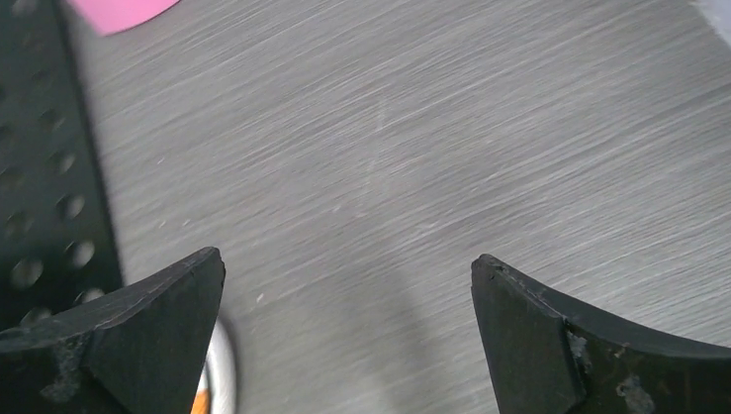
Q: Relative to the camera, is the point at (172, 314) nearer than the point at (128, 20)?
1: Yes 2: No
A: 1
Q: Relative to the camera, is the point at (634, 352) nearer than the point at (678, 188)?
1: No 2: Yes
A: 2
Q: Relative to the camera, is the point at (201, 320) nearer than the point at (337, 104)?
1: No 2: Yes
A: 2
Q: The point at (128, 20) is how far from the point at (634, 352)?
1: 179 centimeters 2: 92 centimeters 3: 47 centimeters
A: 3
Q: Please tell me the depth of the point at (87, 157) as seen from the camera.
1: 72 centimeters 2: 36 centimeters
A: 2
